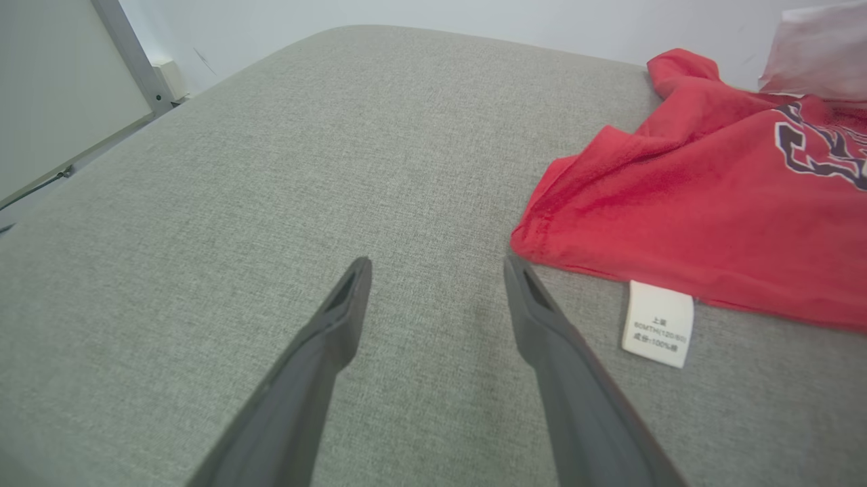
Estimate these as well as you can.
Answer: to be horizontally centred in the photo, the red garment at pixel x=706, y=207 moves left.
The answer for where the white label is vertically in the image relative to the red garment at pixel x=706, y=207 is down.
